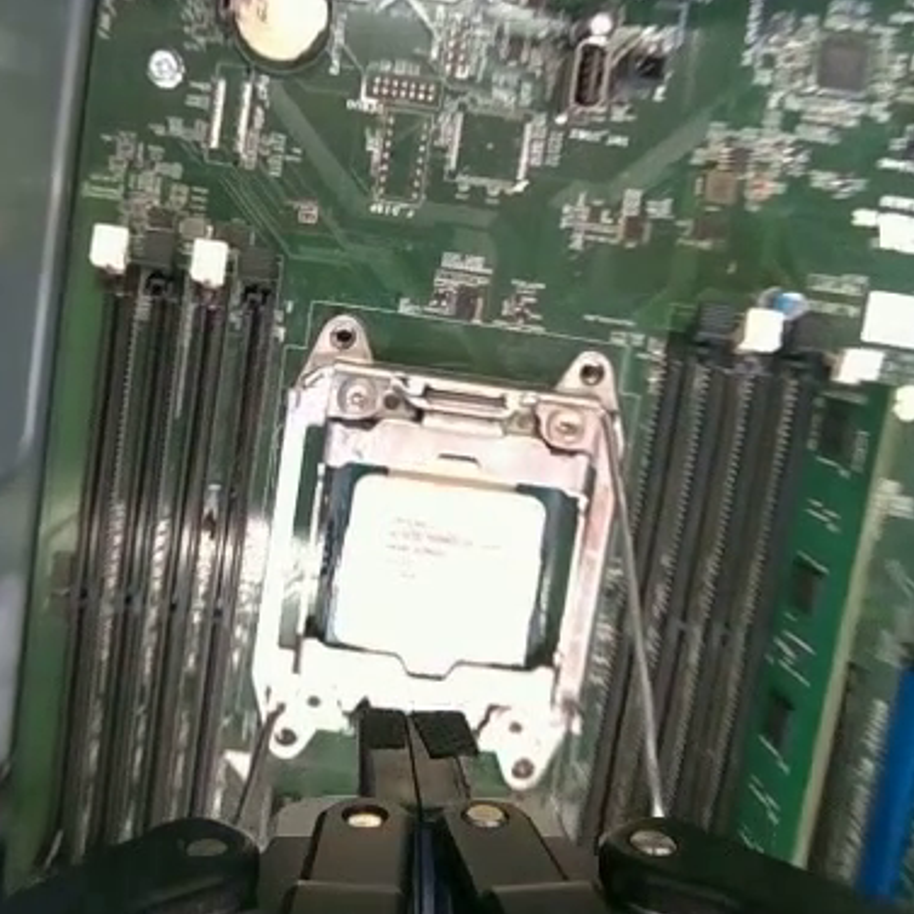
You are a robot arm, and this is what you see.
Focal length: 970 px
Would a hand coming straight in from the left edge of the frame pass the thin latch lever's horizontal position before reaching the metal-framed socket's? no
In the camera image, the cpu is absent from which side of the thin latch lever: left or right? right
